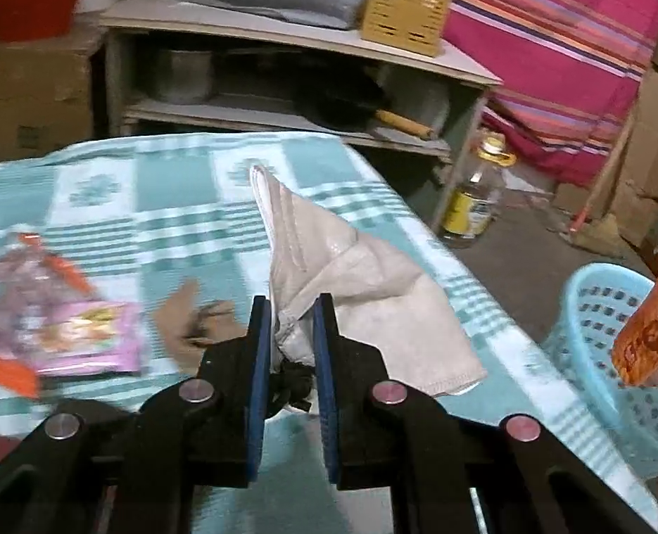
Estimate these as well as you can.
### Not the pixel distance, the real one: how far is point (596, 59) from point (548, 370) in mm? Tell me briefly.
~1323 millimetres

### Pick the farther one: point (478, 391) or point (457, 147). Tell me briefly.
My answer is point (457, 147).

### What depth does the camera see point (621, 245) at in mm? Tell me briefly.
Depth: 1507 millimetres.

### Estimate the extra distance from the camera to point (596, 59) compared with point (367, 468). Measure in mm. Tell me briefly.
Estimated 1059 millimetres.

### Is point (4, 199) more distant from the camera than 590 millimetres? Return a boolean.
false

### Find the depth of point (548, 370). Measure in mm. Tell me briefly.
Around 308 millimetres.

